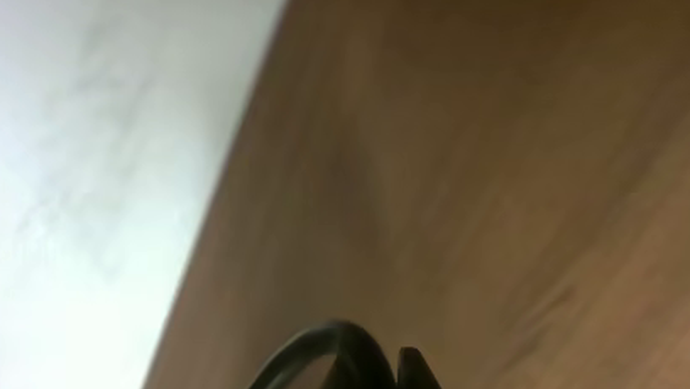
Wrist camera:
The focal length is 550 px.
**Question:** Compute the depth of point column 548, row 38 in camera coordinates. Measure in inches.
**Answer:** About 16.4 in

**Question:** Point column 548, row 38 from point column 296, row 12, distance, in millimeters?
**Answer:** About 293 mm

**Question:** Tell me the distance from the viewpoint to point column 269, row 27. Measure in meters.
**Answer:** About 0.625 m

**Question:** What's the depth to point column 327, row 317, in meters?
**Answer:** About 0.578 m

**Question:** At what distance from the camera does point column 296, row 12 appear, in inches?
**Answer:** About 23.7 in

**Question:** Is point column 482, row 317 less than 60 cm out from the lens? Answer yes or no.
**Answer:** Yes

